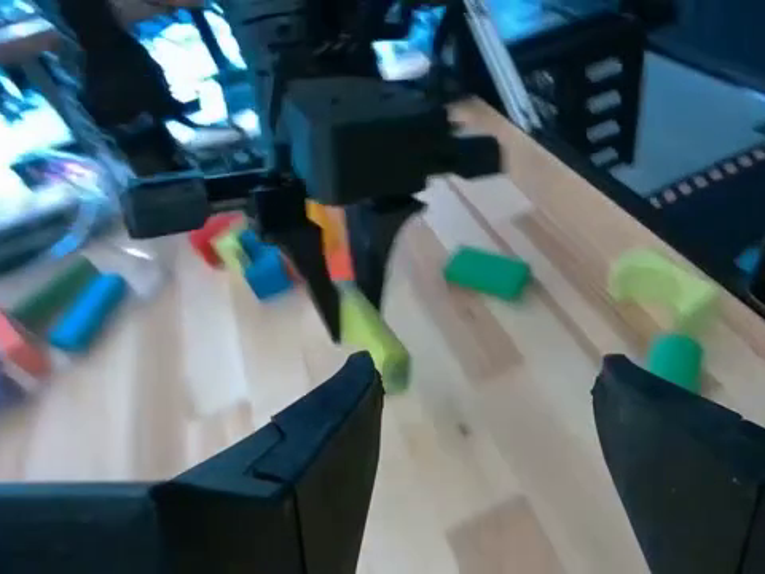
<question>If this photo were rotated a quarter turn counterclockwise, would the green cylinder located at (x=676, y=349) end up above or below the green block located at (x=491, y=273)?</question>
<answer>above</answer>
<question>Would lifting the green cylinder located at (x=676, y=349) straight up in the picture leave it on the left side of the image?</question>
<answer>no</answer>
